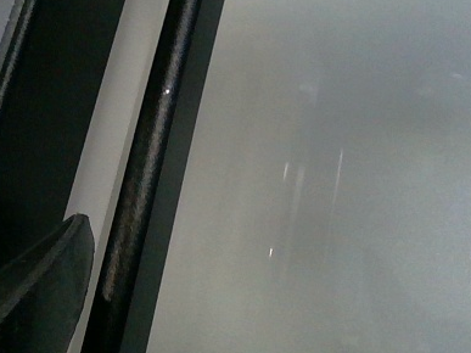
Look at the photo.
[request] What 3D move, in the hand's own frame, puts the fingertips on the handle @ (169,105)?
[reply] left 2.1 cm, up 2.8 cm and forward 0.6 cm
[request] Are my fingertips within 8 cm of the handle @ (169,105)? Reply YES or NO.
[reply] YES
